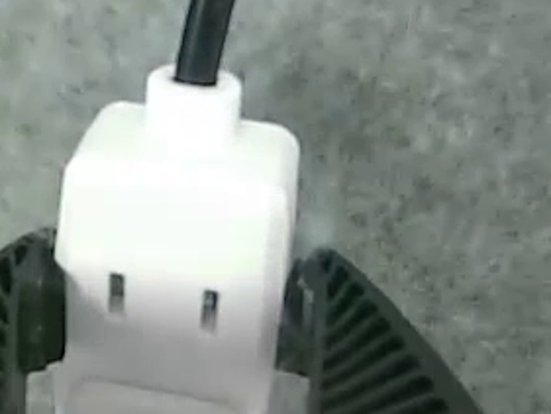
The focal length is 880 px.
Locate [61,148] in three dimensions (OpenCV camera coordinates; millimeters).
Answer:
(-44, -12, 178)

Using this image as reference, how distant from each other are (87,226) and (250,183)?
0.076 ft

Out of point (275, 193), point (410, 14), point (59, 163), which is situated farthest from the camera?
point (410, 14)

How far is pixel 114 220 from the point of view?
0.119m

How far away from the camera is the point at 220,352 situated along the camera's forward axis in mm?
123

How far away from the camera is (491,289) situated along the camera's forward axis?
0.199 m

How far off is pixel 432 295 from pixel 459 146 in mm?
34

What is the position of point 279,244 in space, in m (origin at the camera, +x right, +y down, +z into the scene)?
(0.000, 0.005, 0.119)

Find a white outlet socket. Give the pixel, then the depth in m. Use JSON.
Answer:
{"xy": [175, 212], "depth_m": 0.118}

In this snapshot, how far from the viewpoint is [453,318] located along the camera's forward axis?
196mm

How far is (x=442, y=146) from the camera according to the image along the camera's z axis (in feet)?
0.655

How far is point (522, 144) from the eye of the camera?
0.671ft

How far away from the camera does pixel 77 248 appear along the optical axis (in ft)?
0.395

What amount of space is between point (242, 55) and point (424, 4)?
4.5 cm

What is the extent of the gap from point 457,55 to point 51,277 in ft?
0.389

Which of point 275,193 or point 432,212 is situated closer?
point 275,193

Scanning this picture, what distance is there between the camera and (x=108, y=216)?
0.119 m

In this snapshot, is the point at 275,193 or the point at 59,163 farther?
the point at 59,163
